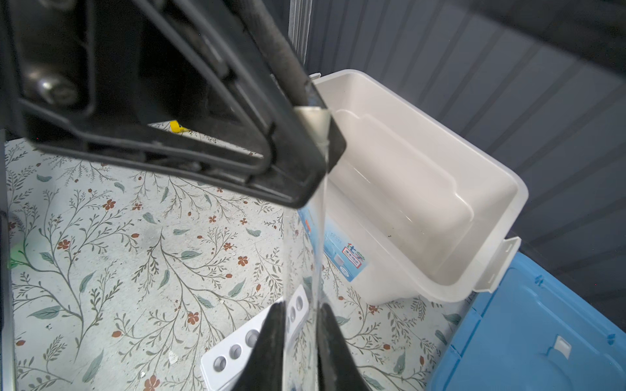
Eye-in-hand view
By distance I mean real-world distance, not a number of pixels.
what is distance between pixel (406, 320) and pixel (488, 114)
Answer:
38.0cm
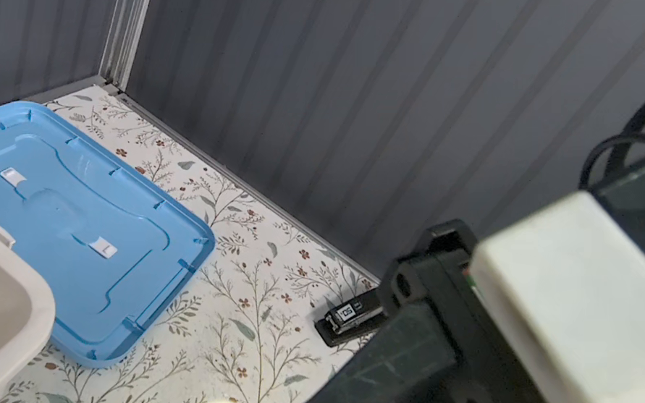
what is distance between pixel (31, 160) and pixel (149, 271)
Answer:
20.4cm
